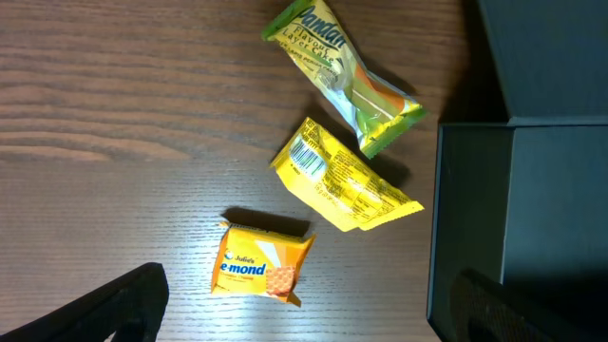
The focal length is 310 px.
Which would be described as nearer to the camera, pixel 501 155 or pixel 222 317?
pixel 501 155

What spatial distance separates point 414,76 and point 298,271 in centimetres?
17.8

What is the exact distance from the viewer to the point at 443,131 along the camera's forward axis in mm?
251

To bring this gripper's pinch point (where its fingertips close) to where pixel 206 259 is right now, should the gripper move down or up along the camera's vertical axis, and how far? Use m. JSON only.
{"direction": "down", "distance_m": 0.039}

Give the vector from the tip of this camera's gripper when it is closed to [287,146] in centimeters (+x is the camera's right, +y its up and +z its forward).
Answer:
(-1.3, 5.2, 13.1)

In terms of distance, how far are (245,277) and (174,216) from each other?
0.075 metres

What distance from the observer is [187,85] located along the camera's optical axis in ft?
0.750

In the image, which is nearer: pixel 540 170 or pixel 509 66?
pixel 509 66

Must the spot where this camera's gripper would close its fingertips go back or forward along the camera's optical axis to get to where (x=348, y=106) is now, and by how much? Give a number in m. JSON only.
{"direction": "forward", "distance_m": 0.126}

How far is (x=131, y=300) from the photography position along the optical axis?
0.077 meters

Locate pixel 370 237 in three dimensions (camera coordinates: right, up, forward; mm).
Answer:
(55, -56, 264)

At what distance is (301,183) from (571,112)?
0.561 feet

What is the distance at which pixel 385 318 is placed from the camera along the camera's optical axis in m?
0.280

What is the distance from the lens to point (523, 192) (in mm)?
269

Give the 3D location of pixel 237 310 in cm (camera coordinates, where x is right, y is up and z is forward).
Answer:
(-5.9, -11.9, 26.5)

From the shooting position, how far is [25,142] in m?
0.225

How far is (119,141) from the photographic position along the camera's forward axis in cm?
23.1

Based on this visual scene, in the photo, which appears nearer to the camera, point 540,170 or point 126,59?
point 126,59

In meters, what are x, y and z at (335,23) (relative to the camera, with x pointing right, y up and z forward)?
(0.020, 0.099, 0.206)

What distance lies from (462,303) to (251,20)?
8.62 inches

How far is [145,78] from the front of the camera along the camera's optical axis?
225 mm

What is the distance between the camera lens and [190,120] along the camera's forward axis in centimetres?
23.3

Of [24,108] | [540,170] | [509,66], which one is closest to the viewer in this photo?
[509,66]

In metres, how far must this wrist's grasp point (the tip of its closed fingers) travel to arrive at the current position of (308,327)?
0.207

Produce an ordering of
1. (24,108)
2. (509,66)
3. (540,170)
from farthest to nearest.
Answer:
1. (540,170)
2. (24,108)
3. (509,66)

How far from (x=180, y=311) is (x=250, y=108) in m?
0.180

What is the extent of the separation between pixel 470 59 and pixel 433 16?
0.045 metres
